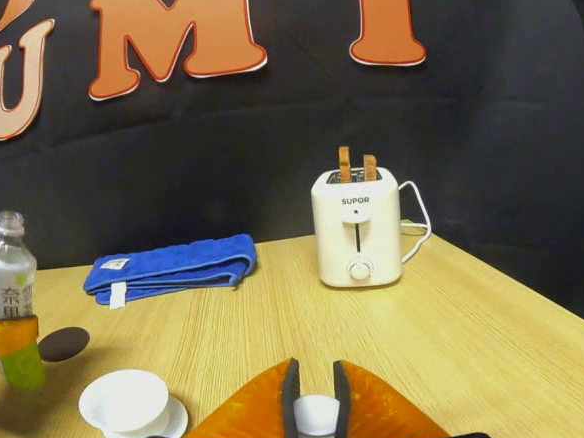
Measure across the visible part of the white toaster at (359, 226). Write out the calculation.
Actual span ~ 12.5 cm
Edges: (314, 229), (399, 225)
Span in pixels = sqrt((399 - 314)**2 + (229 - 225)**2) = 85 px
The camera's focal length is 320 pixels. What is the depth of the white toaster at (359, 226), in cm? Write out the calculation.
Depth = focal length * actual span / span in pixels = 320 * 12.5 / 85 = 47.1 cm
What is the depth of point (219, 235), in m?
0.71
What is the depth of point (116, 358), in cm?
32.5
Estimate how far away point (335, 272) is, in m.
0.48
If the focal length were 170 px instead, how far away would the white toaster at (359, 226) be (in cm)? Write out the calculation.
Depth = focal length * actual span / span in pixels = 170 * 12.5 / 85 = 25.0 cm
